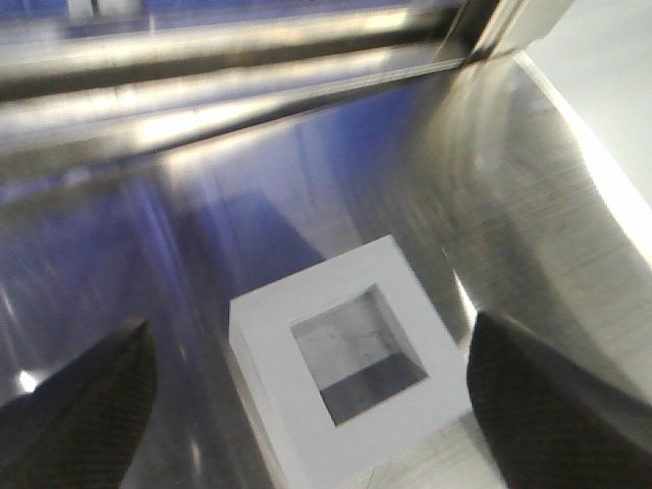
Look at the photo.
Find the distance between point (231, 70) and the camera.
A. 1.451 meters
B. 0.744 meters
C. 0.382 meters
C
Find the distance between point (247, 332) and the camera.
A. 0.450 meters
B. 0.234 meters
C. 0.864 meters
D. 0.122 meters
B
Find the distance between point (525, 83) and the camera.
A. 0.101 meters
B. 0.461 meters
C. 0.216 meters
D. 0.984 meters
B
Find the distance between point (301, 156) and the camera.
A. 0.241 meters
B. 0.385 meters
B
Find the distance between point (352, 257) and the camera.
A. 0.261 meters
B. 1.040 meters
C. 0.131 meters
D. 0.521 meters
A
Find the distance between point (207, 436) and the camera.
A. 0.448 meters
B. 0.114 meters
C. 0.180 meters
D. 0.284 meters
D
